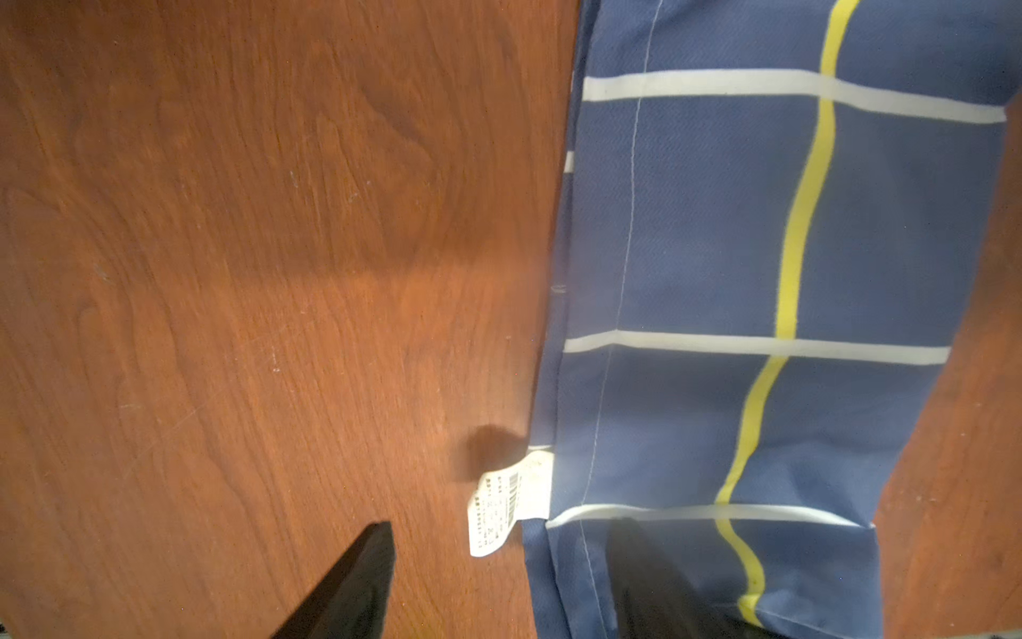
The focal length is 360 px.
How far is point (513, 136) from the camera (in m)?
0.162
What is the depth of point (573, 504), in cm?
21.6
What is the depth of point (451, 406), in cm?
19.6
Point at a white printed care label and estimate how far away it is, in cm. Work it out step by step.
Position in the image: (512, 493)
Edges: (469, 524), (552, 473)
Size in the image = √((552 - 469)² + (524 - 473)²) = 97 px
Actual size ≈ 5.6 cm
Distance = focal length · actual size / size in the image = 360 · 5.6 / 97 = 20.8 cm
